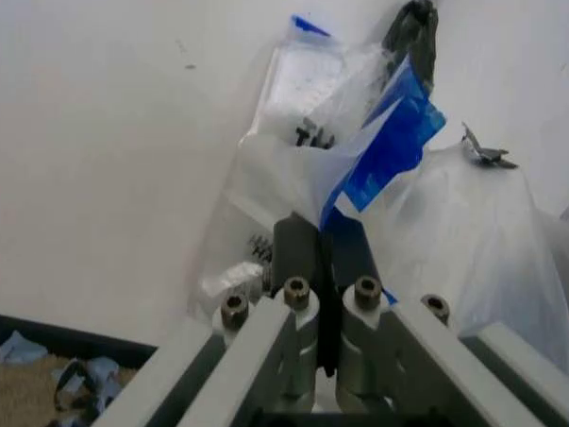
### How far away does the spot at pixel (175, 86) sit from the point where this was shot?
14.4 inches.

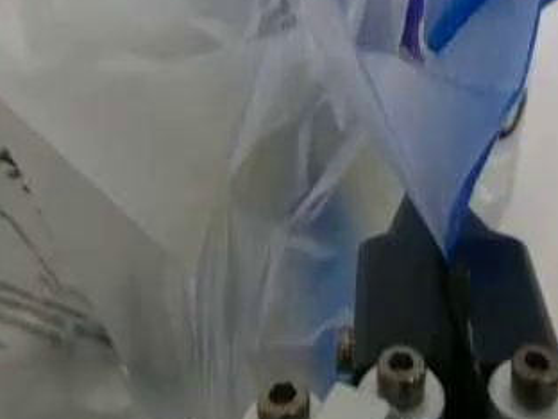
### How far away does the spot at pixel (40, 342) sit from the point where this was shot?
13.3 inches.

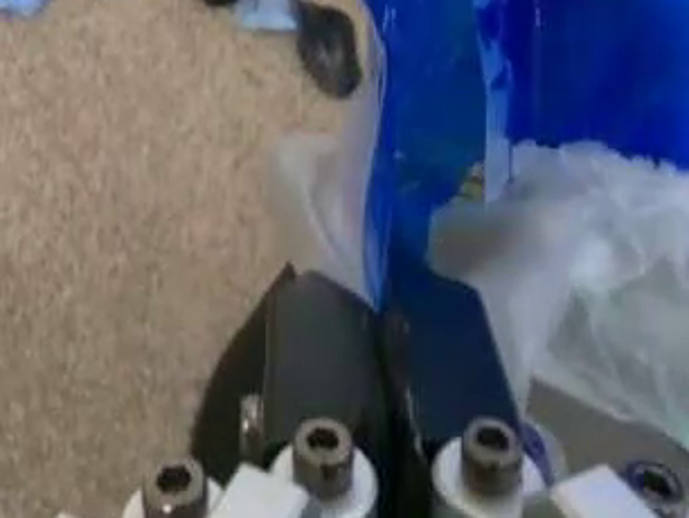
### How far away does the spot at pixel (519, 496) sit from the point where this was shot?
3.5 inches.

